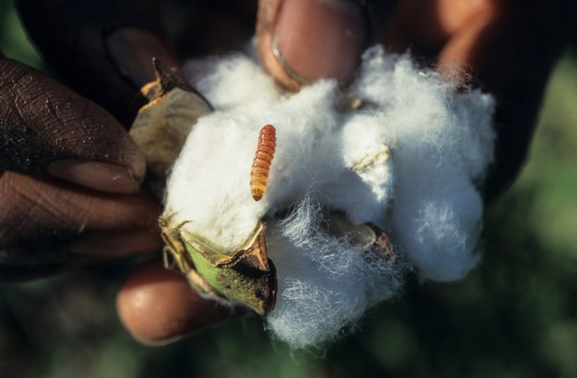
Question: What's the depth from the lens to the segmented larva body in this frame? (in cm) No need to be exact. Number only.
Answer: 12

